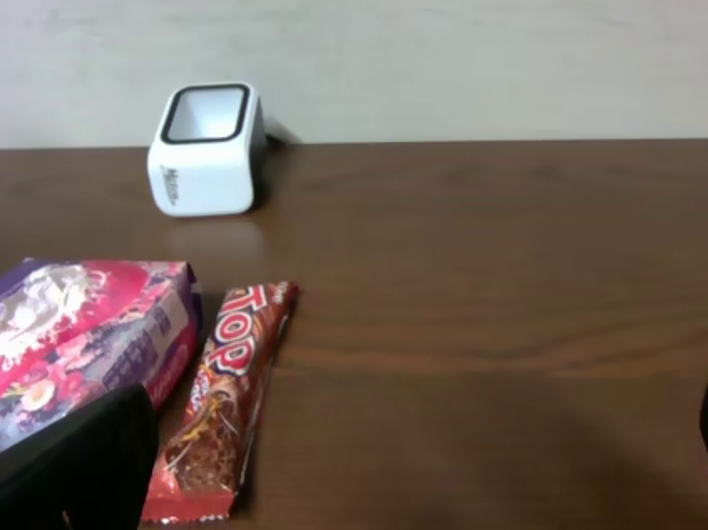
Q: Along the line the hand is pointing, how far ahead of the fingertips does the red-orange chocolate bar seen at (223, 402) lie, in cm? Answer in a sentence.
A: The forward distance from the fingertips along the approach axis to the red-orange chocolate bar seen at (223, 402) is 13.9 centimetres.
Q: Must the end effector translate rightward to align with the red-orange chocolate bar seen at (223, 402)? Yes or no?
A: no
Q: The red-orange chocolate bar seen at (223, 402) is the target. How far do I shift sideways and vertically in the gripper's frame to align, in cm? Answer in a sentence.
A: The sideways and vertical offset from the gripper's axis to the red-orange chocolate bar seen at (223, 402) is 9.8 centimetres left and 12.3 centimetres down.
